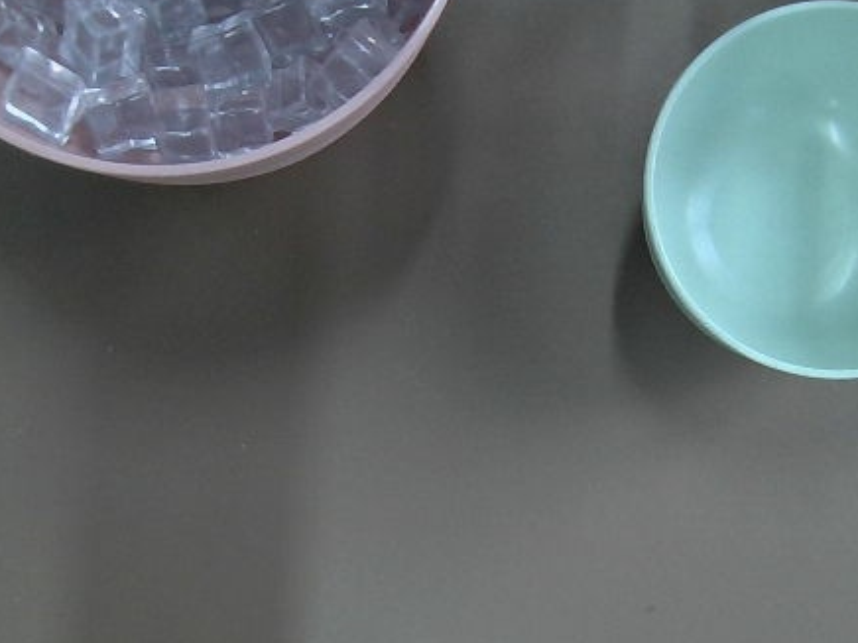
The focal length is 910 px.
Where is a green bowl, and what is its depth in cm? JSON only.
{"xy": [835, 164], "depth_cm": 36.9}
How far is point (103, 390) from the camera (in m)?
0.369
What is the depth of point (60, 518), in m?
0.367
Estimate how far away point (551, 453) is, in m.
0.373
